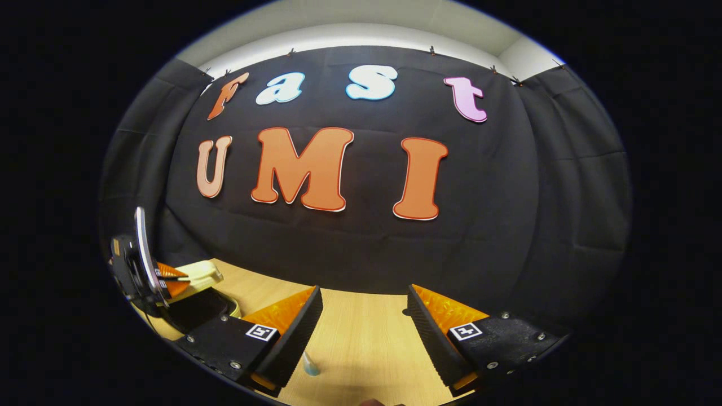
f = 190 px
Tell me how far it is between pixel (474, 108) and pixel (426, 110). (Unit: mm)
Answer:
204 mm
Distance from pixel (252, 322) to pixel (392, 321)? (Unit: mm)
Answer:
541 mm
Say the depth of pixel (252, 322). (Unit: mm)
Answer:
70 mm
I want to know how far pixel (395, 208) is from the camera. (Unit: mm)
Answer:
544 mm
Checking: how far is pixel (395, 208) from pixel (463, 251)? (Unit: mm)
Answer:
309 mm
